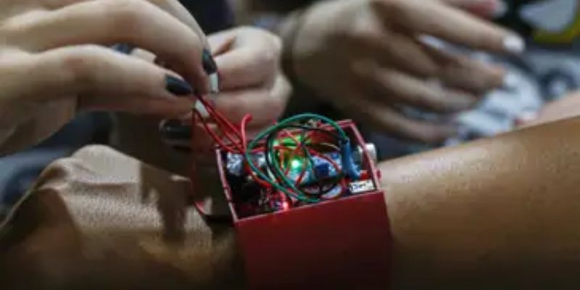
The straight-line distance between the green wire located at (275, 162) and the red wire located at (245, 148) is 1.5 centimeters.
In this image, the depth of the red wire located at (245, 148) is roughly 46.8 centimeters.
The direct distance between the wire bundle located at (286, 151) and the blue electronic component located at (319, 169) works out to 1.8 centimeters.
Along the camera's viewing axis, the blue electronic component located at (319, 169) is 45.8 centimeters out.
